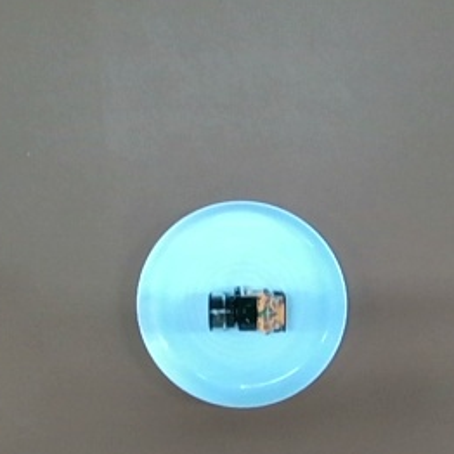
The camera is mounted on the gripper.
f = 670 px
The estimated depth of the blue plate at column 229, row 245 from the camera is 23 inches.
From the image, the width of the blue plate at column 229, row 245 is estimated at 7 inches.
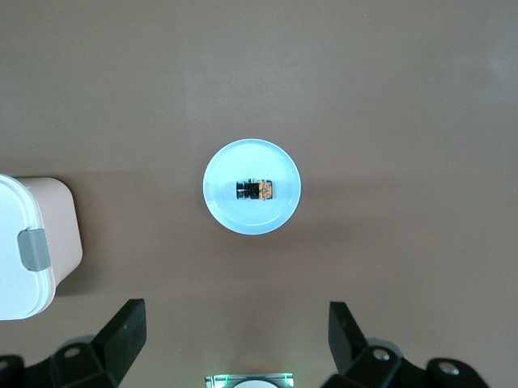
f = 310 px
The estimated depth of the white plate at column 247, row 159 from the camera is 24 inches.
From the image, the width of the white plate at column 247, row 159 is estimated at 7 inches.
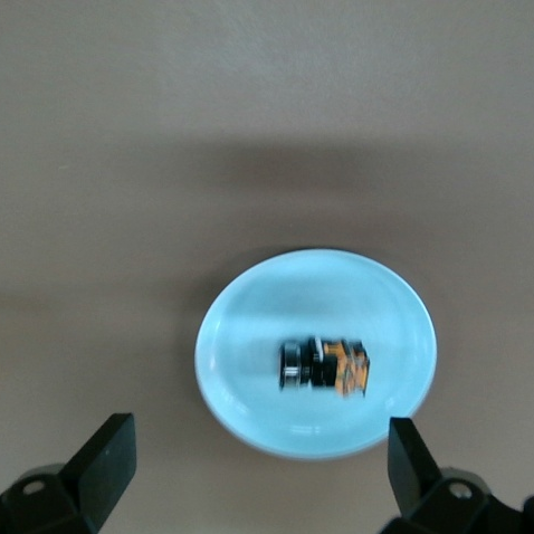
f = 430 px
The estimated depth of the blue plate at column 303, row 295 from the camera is 13 inches.
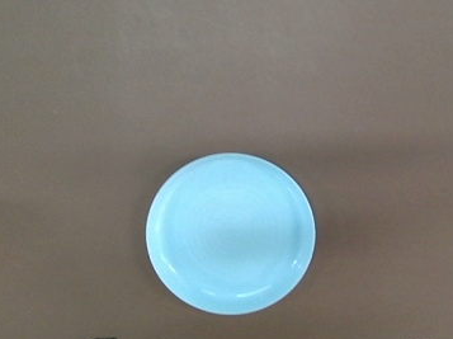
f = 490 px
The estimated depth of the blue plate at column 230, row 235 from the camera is 22 inches.
